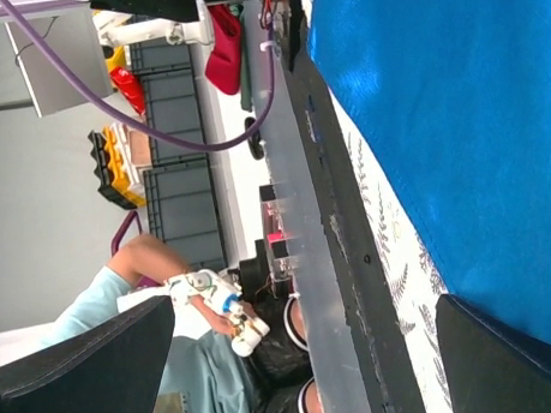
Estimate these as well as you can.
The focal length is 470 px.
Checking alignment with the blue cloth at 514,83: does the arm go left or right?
right
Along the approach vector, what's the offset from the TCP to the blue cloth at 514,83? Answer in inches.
0.6 in
